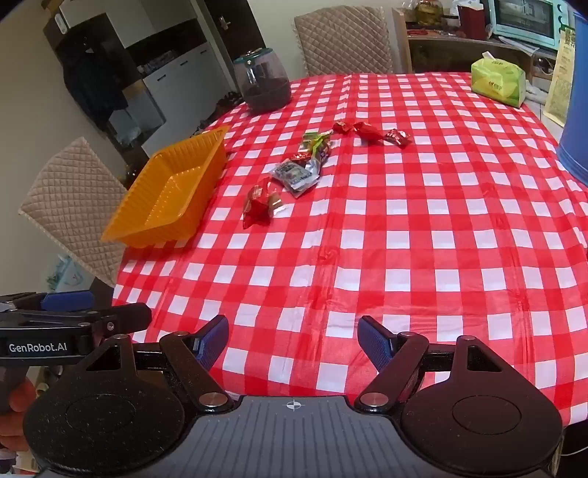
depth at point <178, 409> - 5.0 centimeters.
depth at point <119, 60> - 157.4 centimeters.
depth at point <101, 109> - 163.5 centimeters.
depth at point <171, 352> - 7.8 centimeters.
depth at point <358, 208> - 36.2 centimeters.
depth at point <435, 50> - 101.8 centimeters.
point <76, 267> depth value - 164.3 centimeters.
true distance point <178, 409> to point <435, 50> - 167.6 centimeters.
